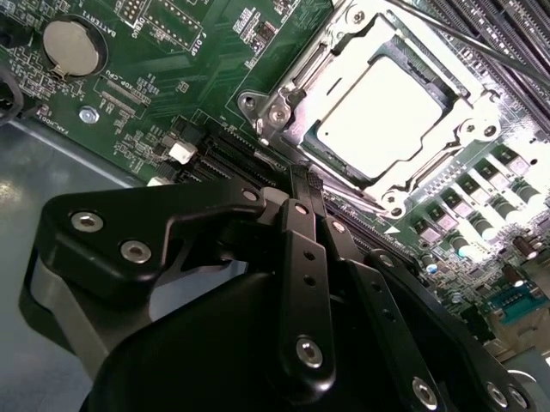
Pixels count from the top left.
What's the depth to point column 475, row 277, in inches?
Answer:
8.1 inches
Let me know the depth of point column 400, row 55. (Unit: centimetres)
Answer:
13.3 centimetres
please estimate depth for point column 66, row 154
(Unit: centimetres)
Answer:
15.0 centimetres
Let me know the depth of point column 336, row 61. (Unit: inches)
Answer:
5.1 inches
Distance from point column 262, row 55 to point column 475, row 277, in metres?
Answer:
0.179 metres
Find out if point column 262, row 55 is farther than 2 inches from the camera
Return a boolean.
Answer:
True
